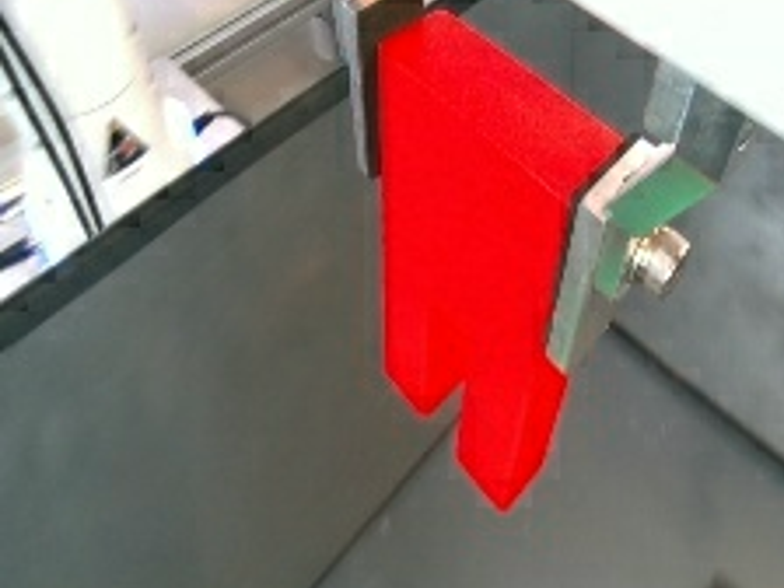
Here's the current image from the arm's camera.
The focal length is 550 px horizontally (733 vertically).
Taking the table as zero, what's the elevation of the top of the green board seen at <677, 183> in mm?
338 mm
